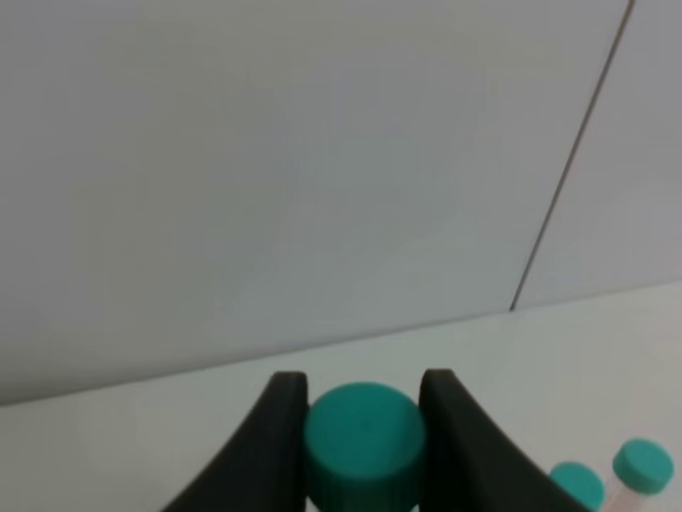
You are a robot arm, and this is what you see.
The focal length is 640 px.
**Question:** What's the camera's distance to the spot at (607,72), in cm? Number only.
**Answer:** 40

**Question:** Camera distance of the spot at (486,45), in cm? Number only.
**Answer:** 35

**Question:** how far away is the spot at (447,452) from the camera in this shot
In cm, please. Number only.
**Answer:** 9

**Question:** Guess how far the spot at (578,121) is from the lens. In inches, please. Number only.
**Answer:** 17

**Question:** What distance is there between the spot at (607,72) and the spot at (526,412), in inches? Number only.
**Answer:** 9

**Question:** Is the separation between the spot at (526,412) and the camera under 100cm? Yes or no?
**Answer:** yes

